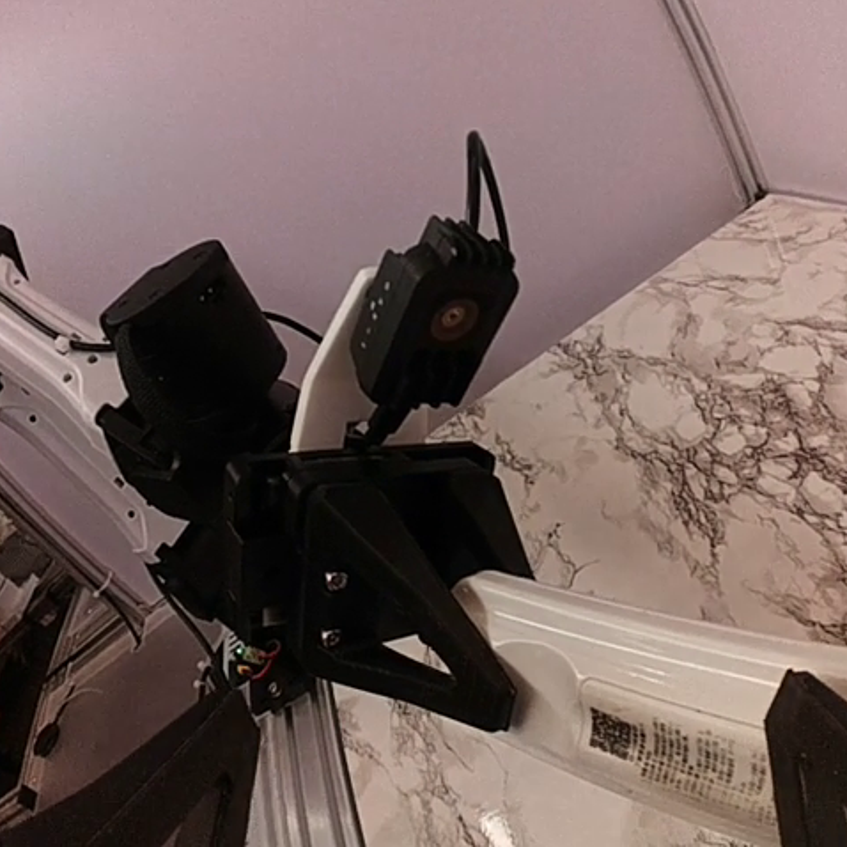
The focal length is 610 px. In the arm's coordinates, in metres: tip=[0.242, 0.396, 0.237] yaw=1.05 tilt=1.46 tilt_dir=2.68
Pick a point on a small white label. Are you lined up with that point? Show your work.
Small white label: pixel (690, 757)
Spot straight below the gripper: (618, 806)
Offset right in the picture ≈ 0.021 m
Offset up in the picture ≈ 0.002 m
Picture right, in the arm's axes = (cos(yaw), sin(yaw)) = (cos(1.05), sin(1.05)) = (0.498, 0.867)
Picture up, in the arm's axes = (-sin(yaw), cos(yaw)) = (-0.867, 0.498)
Move = offset right × picture right + offset up × picture up = 0.021 × (0.498, 0.867) + 0.002 × (-0.867, 0.498) = (0.009, 0.019) m
Goal = tip + move = (0.242, 0.396) + (0.009, 0.019) = (0.251, 0.415) m
Distance to move = √(0.009² + 0.019²) = 0.021 m
Lined up (within 0.02 m)? 0.021 ≥ 0.02, so no
